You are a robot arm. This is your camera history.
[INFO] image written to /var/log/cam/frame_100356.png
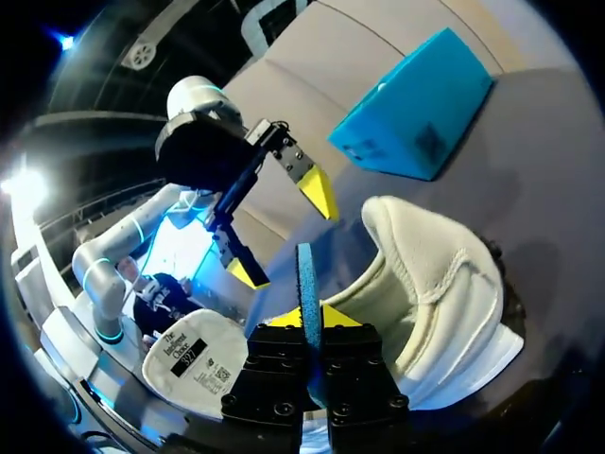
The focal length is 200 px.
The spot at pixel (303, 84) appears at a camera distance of 1.39 m.
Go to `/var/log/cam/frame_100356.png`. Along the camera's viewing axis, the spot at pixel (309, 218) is 0.78 m out.
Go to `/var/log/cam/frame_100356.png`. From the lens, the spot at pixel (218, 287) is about 2.10 m away.
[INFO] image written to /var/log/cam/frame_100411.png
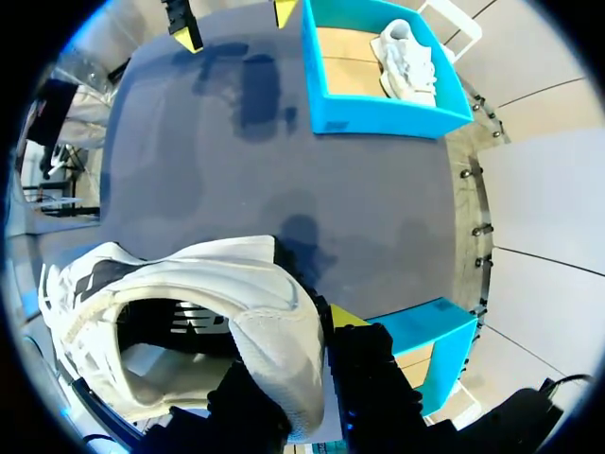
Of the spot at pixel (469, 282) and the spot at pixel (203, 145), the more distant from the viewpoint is the spot at pixel (469, 282).
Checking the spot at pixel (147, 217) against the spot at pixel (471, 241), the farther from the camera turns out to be the spot at pixel (471, 241).
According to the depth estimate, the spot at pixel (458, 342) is 0.34 m from the camera.
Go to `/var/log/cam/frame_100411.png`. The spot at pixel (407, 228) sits 0.40 m from the camera.
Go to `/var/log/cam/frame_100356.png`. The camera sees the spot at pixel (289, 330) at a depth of 0.09 m.
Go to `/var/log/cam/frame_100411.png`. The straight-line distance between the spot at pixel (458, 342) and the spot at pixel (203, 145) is 0.74 m.
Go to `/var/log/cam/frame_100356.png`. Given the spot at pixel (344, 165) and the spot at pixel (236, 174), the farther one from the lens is the spot at pixel (344, 165).
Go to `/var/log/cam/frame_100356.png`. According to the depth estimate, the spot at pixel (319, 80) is 1.37 m from the camera.
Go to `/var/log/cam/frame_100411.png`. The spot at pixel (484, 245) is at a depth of 1.33 m.
